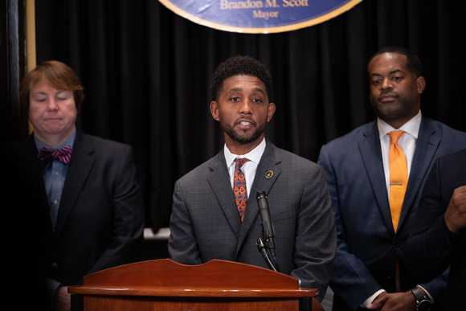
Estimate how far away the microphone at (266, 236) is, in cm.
382.0
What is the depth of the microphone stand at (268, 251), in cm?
381.2
